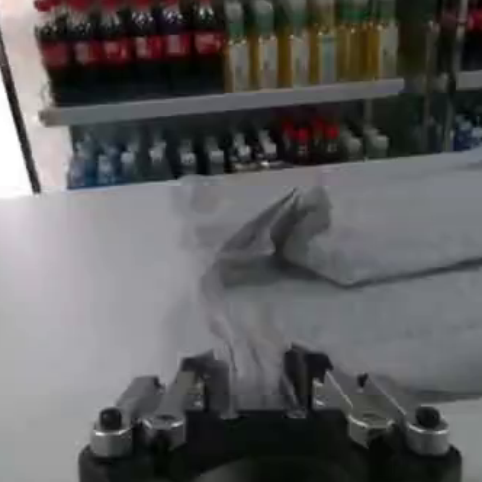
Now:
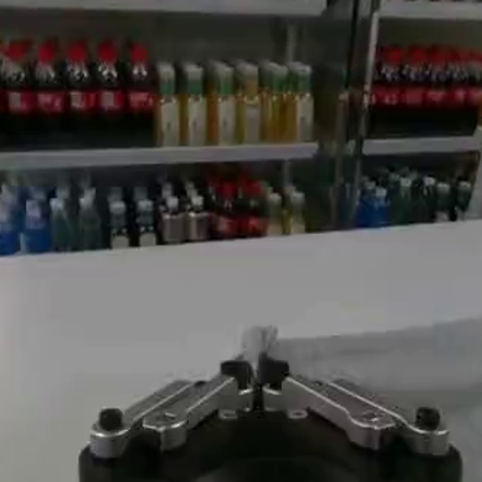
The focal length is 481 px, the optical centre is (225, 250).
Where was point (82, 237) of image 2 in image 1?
hidden
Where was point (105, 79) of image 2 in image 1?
[170, 22]
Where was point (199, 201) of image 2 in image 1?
[272, 149]
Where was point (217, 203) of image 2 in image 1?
[291, 151]
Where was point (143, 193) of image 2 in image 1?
[213, 144]
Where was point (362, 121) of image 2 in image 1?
[455, 51]
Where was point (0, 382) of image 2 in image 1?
[31, 318]
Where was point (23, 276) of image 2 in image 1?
[71, 214]
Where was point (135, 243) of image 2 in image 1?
hidden
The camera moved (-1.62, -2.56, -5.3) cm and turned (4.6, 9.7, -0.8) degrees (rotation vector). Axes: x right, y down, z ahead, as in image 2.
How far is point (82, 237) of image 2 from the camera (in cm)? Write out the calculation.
Same point in image 1: hidden, so can't triangulate
Depth by eye ≈ 127.8 cm
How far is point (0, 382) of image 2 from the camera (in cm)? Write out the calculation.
Same point in image 1: (31, 318)
Lens distortion: small
Corrected for the turn = (31, 318) rotated by (-4.6, -9.7, 0.8) degrees = (-77, 362)
Shift in x = -77 - 0 = -77 px
Pixels from centre = -77 - 225 = -302 px
Depth = (focal length · move right - pixels from centre · move ahead) / shift = (481 · (-1.62) - (-302) · (-5.3)) / (-77) = (-779.22 - 1600.6) / (-77) = -2379.82 / (-77) = 30.9 cm
